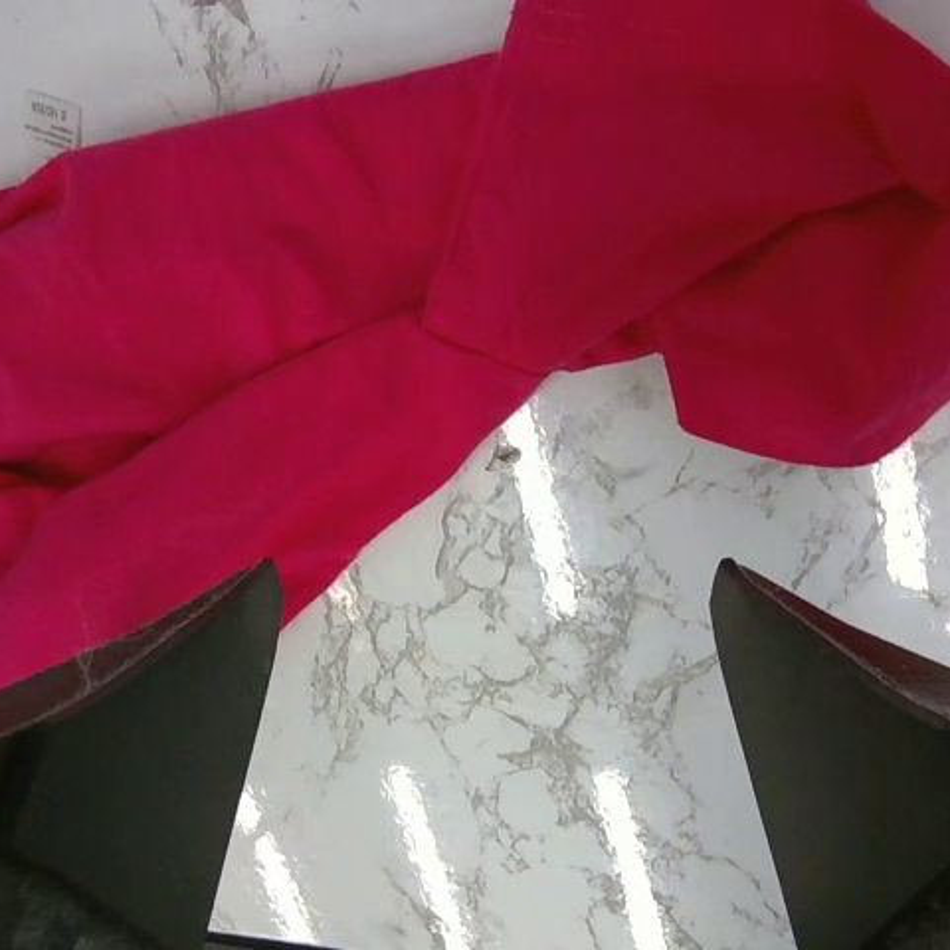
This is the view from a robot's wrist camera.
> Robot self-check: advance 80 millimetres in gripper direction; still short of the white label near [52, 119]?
Yes.
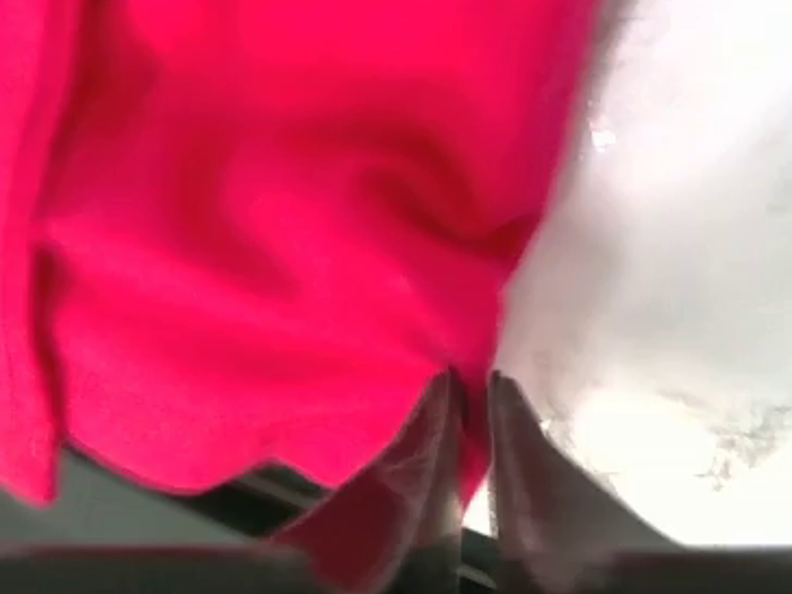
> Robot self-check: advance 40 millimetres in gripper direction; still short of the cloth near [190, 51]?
Yes.
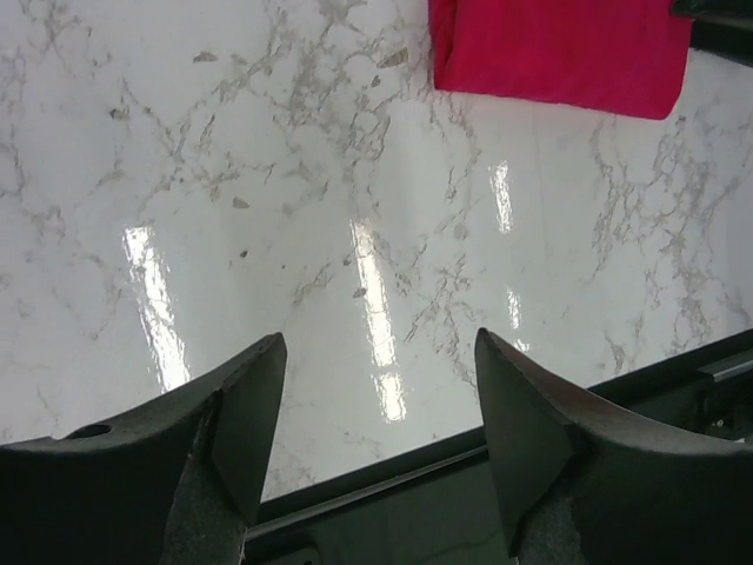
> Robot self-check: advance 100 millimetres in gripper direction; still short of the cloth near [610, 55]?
Yes.
